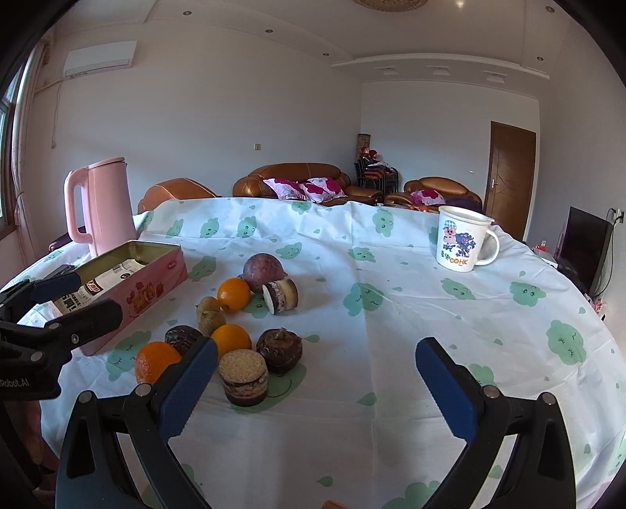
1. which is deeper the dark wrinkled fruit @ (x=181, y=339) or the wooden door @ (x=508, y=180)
The wooden door.
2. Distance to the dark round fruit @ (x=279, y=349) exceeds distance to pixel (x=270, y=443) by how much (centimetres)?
5.5 cm.
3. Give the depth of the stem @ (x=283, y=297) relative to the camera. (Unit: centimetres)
23.9 cm.
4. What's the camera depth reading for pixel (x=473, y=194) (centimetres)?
307.7 cm.
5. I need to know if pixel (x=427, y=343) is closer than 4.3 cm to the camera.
No.
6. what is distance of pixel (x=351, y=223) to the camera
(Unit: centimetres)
46.9 cm.
